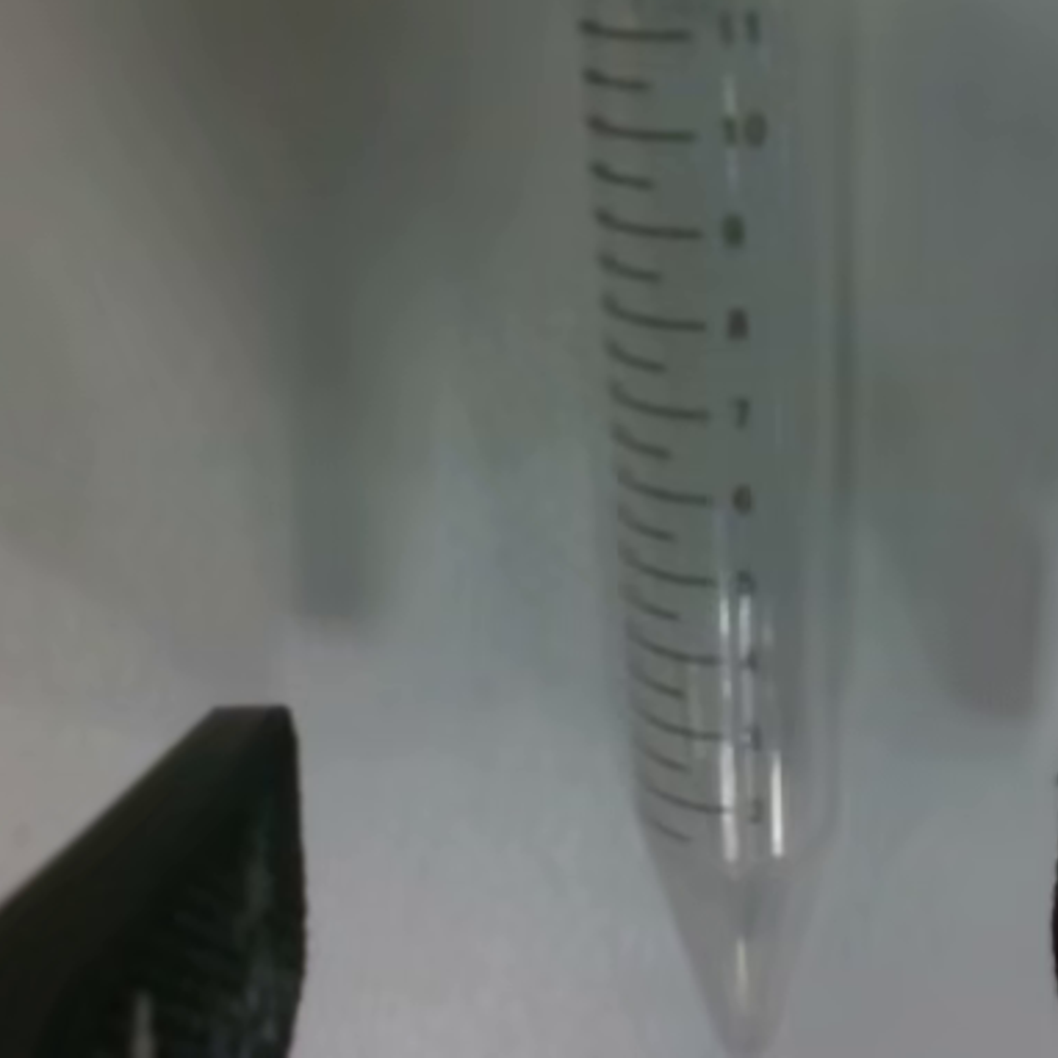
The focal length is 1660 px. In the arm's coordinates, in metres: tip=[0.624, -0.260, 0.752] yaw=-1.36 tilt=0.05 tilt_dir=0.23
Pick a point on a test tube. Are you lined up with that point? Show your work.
Test tube: pixel (702, 422)
Spot straight below the gripper: (668, 699)
Gap right in the image ≈ 0.003 m
Gap up in the image ≈ 0.025 m
Image right, in the arm's axes = (cos(yaw), sin(yaw)) = (cos(-1.36), sin(-1.36)) = (0.209, -0.978)
Image up, in the arm's axes = (-sin(yaw), cos(yaw)) = (0.978, 0.209)
Move = gap right × image right + gap up × image up = 0.003 × (0.209, -0.978) + 0.025 × (0.978, 0.209) = (0.025, 0.002) m
New position = tip + move = (0.624, -0.260) + (0.025, 0.002) = (0.649, -0.258) m
Distance to move = √(0.025² + 0.002²) = 0.025 m
Lined up (within 0.02 m)? 0.025 ≥ 0.02, so no
